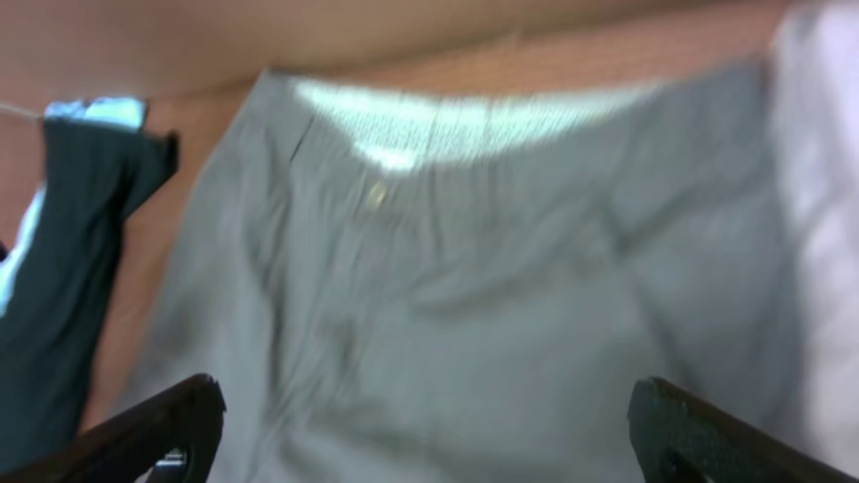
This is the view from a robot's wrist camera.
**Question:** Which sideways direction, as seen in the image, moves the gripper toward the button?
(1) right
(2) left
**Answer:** 2

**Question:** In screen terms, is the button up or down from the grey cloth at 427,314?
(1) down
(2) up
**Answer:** 2

